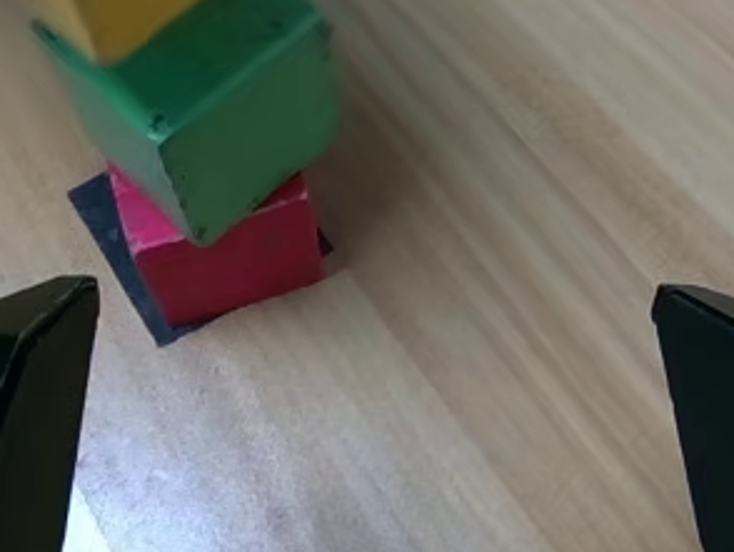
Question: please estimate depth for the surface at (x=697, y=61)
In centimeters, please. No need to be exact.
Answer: ~27 cm

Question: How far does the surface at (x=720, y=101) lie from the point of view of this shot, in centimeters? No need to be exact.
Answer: ~26 cm

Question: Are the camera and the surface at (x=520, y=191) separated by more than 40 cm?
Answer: no

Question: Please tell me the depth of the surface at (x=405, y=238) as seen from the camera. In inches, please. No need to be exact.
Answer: ~10 in

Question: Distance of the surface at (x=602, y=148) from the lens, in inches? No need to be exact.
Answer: ~10 in

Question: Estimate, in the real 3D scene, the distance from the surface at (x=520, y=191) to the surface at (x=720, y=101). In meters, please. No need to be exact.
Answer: ~0.06 m

